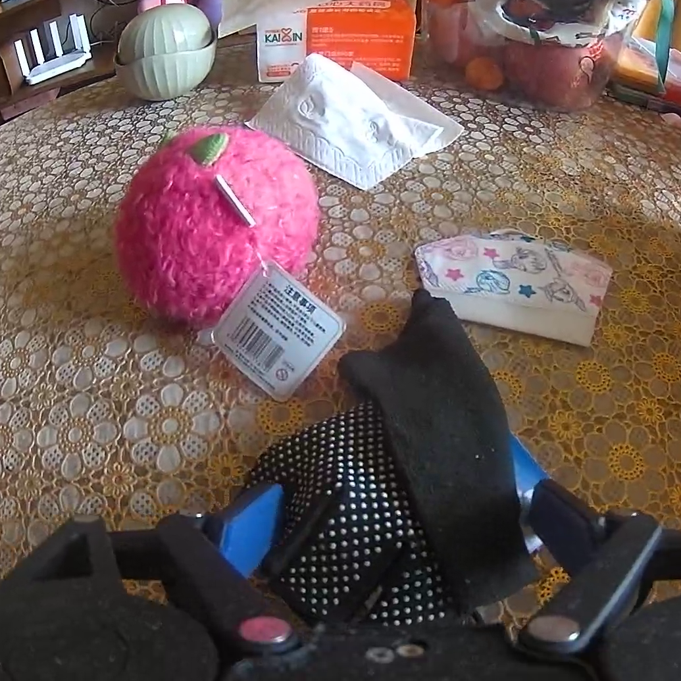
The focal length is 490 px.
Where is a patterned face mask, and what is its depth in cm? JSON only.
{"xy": [514, 283], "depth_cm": 24.7}
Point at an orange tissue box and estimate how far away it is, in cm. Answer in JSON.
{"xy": [350, 31], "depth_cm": 31.8}
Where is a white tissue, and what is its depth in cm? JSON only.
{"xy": [355, 116], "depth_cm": 30.4}
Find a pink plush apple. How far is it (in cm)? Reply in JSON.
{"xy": [211, 221], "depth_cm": 16.9}
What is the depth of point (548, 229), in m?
0.282
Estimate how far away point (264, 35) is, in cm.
30.9
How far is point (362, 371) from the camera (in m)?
0.192
